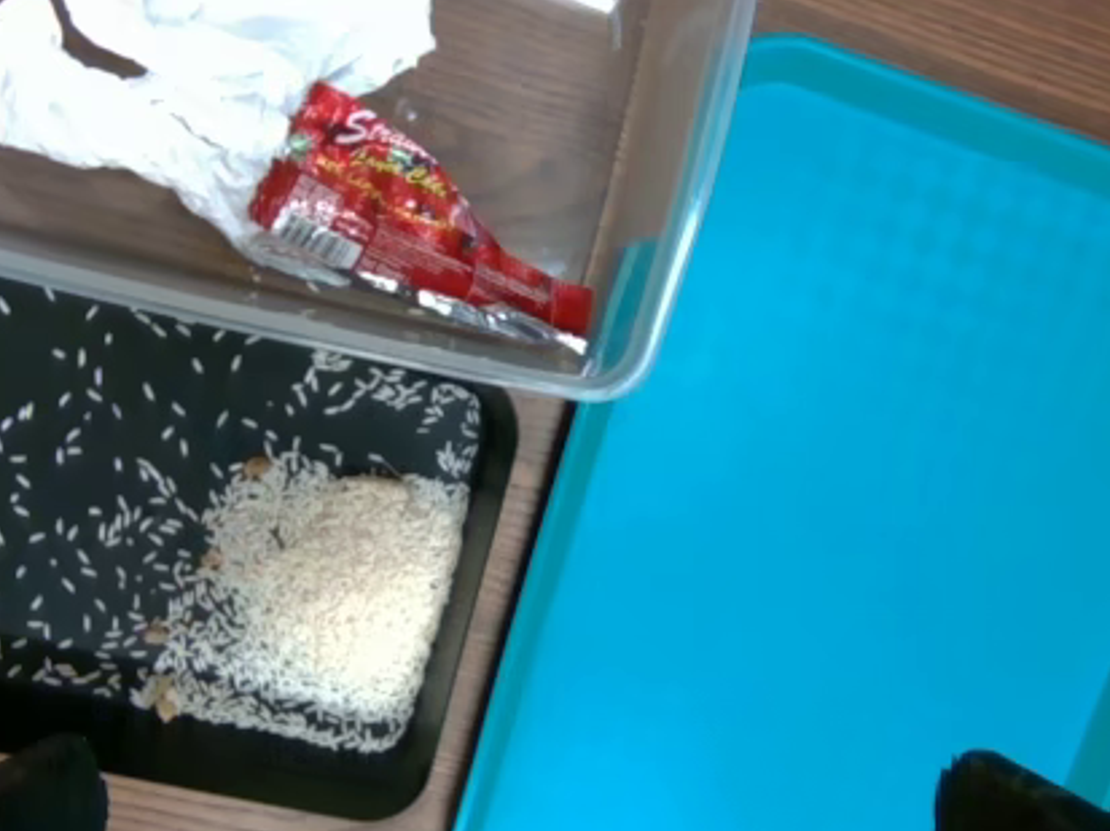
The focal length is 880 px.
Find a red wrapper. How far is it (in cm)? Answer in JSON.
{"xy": [364, 205], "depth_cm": 32.4}
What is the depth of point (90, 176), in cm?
32.9
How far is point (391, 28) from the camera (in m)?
0.33
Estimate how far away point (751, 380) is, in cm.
37.4
